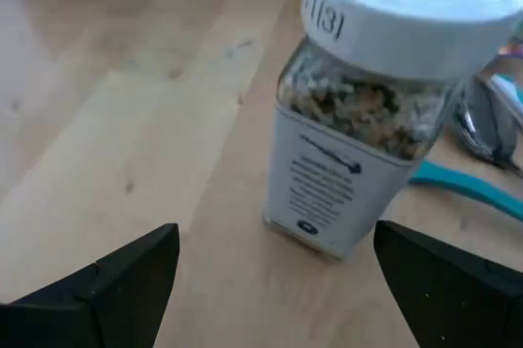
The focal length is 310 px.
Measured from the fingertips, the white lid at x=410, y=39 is 7.1 cm away.
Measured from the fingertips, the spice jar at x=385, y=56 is 6.6 cm away.
